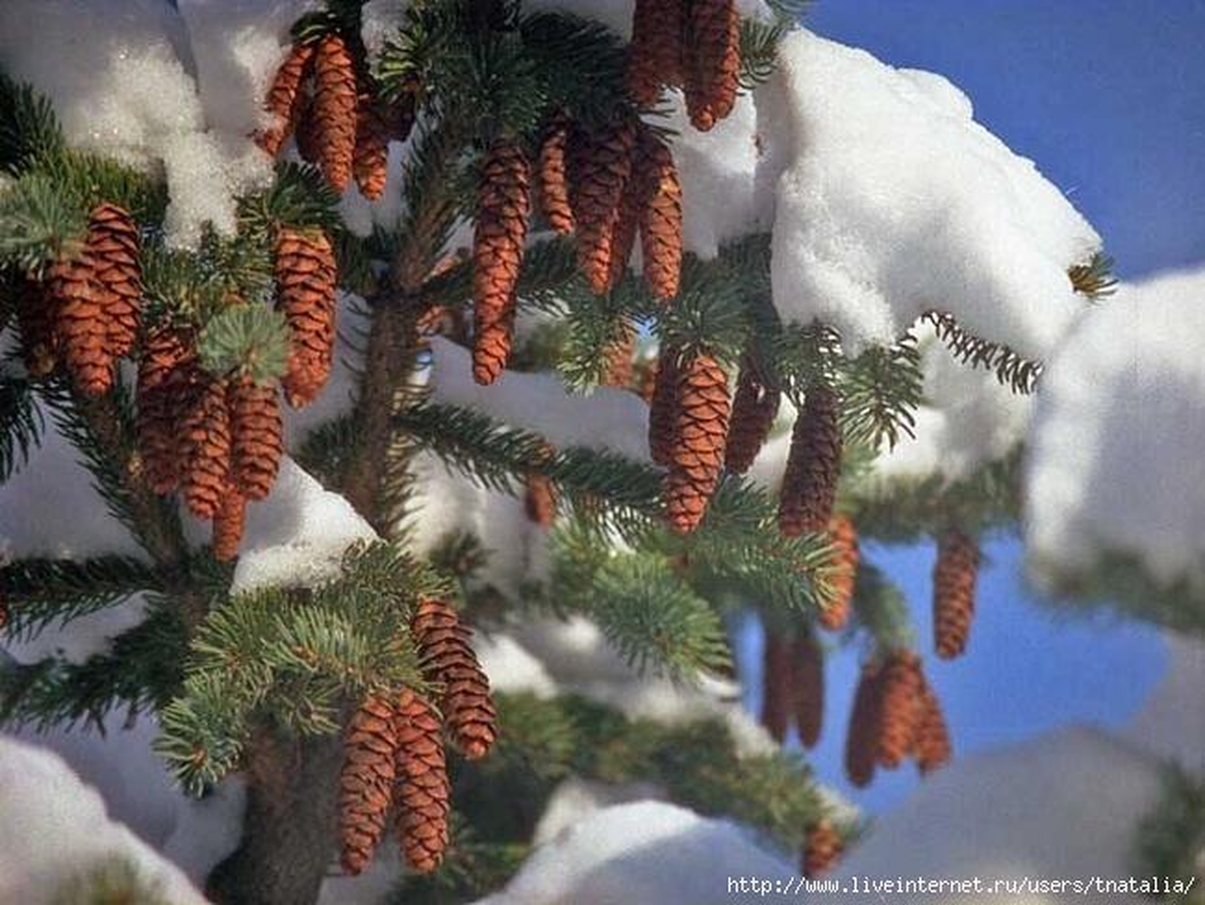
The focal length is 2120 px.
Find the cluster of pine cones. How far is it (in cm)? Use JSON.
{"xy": [414, 748], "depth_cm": 87.5}
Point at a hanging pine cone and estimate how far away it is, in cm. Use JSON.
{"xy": [497, 256], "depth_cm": 92.1}
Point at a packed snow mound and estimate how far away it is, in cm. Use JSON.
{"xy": [909, 208], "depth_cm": 95.5}
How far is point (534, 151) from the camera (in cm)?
96.6
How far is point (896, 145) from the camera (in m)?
0.97
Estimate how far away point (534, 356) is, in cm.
124.3
